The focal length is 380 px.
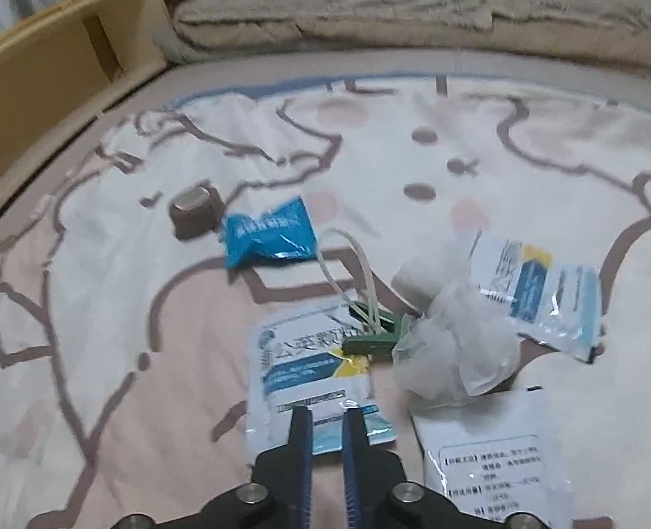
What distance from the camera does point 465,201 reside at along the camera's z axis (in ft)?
0.861

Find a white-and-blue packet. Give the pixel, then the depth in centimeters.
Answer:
(312,373), 17.6 centimeters

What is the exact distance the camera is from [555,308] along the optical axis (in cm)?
17.6

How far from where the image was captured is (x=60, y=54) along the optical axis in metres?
0.746

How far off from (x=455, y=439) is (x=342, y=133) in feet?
1.007

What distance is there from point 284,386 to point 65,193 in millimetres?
407

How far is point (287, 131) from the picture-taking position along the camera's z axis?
0.394 metres

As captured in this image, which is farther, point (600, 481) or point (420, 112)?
point (420, 112)

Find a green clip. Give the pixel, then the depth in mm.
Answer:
[374,333], 186 mm

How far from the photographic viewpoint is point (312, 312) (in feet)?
0.692

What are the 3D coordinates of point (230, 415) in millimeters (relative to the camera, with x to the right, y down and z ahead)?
(-49, 75, 178)

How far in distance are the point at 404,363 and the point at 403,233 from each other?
0.378 ft

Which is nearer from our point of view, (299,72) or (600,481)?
(600,481)

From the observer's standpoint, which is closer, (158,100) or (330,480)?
(330,480)

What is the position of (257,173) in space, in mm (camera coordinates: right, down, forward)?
(-63, -87, 349)

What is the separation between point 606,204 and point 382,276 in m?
0.196

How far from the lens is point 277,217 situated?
27.3 centimetres

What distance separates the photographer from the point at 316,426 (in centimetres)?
15.4

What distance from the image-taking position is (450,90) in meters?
0.363
